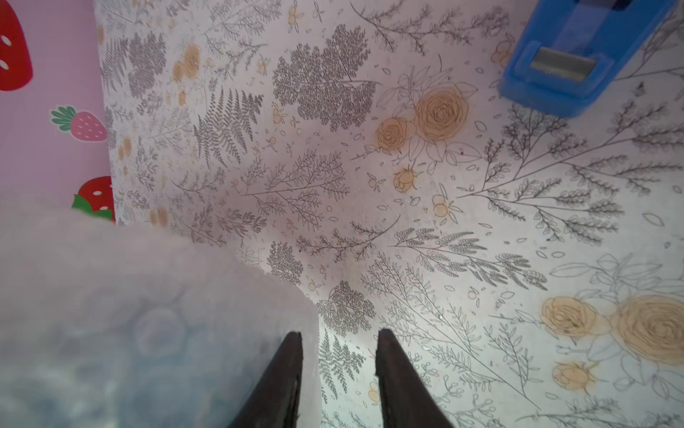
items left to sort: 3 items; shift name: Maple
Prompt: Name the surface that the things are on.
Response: A white tablecloth with a botanical print

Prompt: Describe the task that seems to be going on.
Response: The gripper seems to be moving over a table near a pale object, but the exact task isn't clear.

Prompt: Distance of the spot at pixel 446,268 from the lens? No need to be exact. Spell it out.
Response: Twenty centimetres

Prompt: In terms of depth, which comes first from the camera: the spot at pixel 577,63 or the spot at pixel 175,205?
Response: The spot at pixel 577,63

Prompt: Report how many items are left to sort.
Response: There are 3 items left to sort.

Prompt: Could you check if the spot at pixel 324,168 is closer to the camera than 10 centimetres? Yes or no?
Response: No

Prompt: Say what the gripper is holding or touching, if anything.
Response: Nothing is clearly held between the gripper's dark fingers, though a blurry whitish object is right beside them.

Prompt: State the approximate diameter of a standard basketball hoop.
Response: A standard basketball hoop is about 46 centimetres (18 inches) in diameter.

